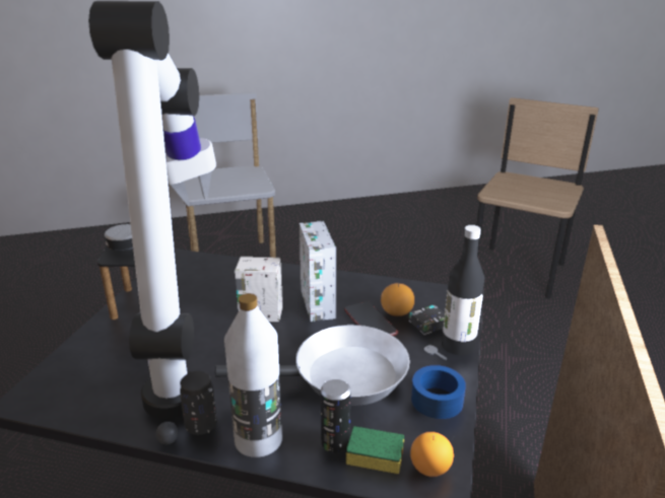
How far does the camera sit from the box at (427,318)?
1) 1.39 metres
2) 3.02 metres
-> 1)
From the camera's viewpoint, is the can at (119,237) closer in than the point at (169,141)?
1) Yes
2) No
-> 2)
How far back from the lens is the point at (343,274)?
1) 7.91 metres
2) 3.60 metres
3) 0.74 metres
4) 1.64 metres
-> 4)
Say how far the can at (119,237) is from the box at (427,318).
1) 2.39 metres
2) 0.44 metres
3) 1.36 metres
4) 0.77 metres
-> 4)
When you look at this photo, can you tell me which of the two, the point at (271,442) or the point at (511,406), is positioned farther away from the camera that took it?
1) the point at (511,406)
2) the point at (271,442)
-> 1)
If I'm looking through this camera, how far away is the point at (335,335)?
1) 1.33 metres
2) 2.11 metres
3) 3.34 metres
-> 1)
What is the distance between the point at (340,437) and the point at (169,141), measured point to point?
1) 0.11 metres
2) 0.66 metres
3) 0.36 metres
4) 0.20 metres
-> 2)
